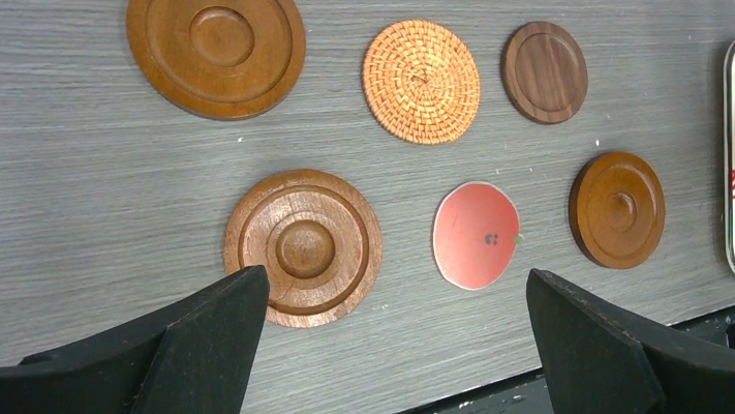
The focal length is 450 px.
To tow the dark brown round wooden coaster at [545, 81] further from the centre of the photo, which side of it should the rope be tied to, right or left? Right
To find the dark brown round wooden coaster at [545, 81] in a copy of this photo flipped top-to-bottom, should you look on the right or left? Right
